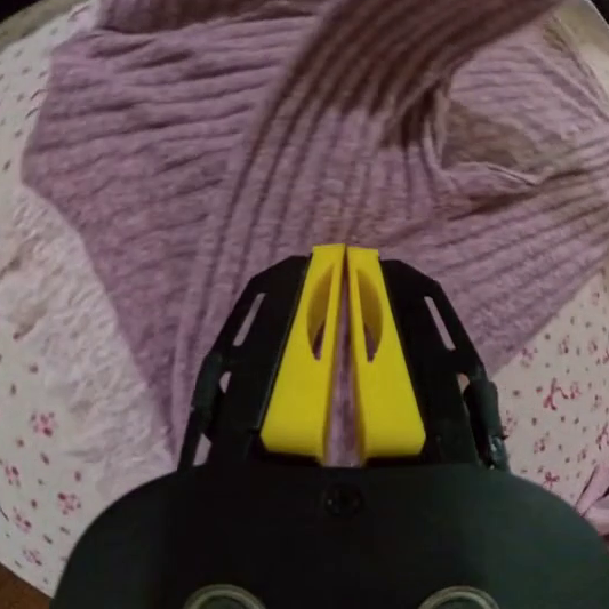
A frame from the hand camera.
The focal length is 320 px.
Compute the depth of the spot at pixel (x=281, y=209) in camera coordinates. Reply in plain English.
Looks like 184 millimeters.
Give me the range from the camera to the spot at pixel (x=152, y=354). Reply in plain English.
166 millimeters, roughly.
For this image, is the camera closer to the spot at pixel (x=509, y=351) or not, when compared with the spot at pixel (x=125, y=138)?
Nope.
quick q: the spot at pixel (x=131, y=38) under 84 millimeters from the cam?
Nope.
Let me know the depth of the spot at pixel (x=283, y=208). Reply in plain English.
185 millimeters.
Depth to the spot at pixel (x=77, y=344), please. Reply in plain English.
I'd say 155 millimeters.
